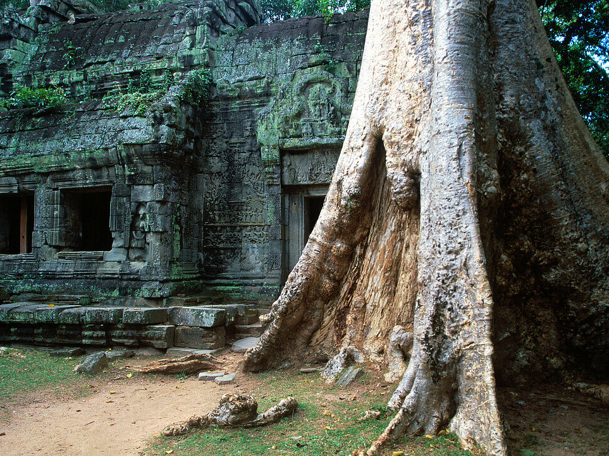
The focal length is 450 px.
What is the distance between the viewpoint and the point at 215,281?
7.76 meters

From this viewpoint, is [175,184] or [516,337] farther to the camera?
[175,184]

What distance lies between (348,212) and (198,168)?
4936 millimetres

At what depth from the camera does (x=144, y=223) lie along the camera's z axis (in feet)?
23.5

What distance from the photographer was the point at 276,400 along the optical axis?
3.24 m

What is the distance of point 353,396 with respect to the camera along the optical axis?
3071mm

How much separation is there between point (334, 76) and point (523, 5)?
4.08m

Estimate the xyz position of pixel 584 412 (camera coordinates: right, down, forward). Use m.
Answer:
(1.77, 1.17, 2.79)

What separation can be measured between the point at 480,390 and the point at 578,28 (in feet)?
25.0

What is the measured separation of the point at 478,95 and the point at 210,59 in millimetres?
6205

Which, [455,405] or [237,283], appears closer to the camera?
[455,405]

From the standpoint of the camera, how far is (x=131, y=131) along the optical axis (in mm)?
7105

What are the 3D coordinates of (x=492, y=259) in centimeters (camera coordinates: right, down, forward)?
(130, 22, 307)

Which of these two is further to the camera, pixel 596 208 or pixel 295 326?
pixel 295 326

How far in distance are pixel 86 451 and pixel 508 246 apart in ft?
10.1

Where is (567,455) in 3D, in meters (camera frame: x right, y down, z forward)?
(1.34, 1.16, 2.25)

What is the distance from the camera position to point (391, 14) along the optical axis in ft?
12.1

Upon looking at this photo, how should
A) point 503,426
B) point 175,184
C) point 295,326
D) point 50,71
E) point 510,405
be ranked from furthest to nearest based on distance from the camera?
1. point 50,71
2. point 175,184
3. point 295,326
4. point 510,405
5. point 503,426

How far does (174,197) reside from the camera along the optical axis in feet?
23.8

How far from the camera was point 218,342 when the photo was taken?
5.30 metres

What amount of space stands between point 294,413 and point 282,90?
5778mm

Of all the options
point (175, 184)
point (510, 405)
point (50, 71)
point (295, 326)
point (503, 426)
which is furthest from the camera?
point (50, 71)

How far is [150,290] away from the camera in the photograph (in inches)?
273
